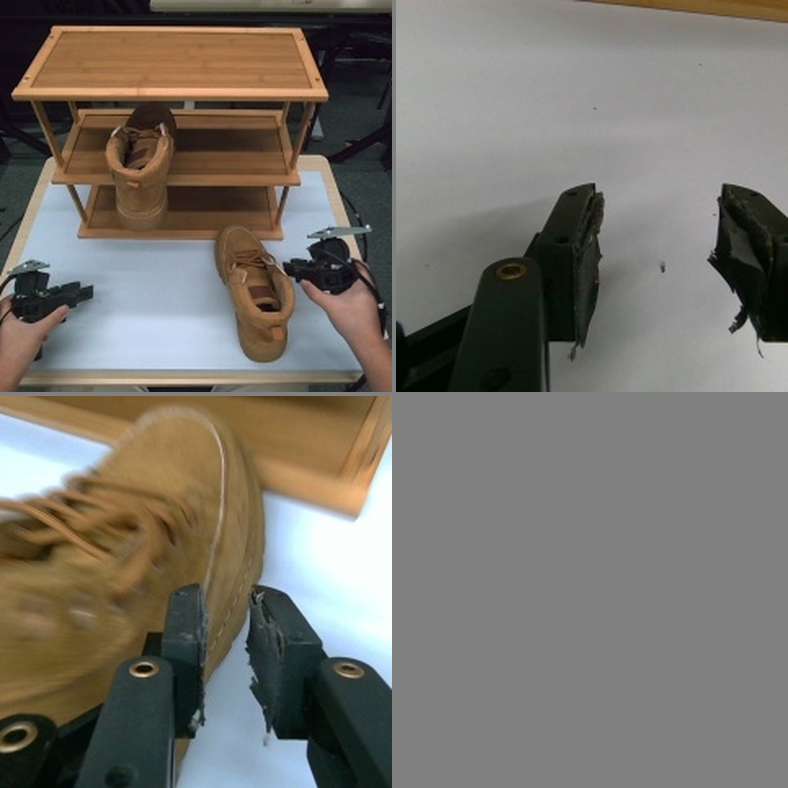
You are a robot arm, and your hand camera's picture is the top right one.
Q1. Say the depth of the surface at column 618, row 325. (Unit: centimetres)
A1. 12.7

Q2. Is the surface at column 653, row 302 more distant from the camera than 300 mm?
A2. nope

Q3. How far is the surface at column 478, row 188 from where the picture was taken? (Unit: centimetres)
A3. 13.3

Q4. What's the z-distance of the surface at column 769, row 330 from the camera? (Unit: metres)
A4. 0.075

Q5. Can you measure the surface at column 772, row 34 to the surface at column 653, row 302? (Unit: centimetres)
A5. 23.9

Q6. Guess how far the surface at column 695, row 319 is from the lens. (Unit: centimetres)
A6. 13.6

